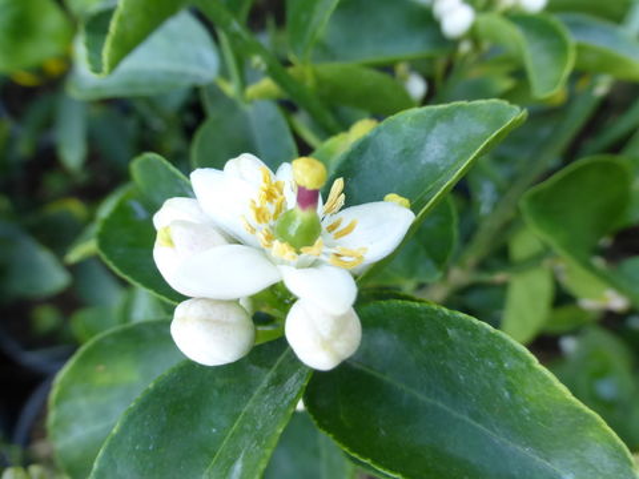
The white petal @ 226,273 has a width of 0.2 inches.
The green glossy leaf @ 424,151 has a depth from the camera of 5.0 inches.
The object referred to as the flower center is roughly 0.4 inches long.
